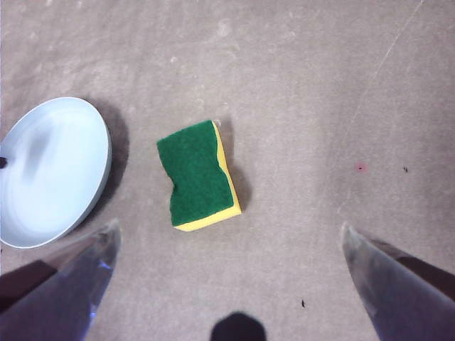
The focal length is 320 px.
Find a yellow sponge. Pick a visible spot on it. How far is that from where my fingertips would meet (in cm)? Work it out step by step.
Where the fingertips would meet: pixel (232, 231), depth ≈ 13.4 cm
Yellow sponge: pixel (200, 175), depth ≈ 31.8 cm
Ahead = object depth − fingertip depth = 31.8 − 13.4 = 18.4 cm
Right of the fingertips ≈ -3.2 cm
Down from the fingertips ≈ -2.0 cm
Straight-line distance = √(ahead² + right² + down²) = √(18.4² + (-3.2)² + (-2.0)²) = 18.8 cm
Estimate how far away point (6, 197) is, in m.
0.433
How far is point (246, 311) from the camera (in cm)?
29.4
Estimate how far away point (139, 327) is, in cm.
32.5
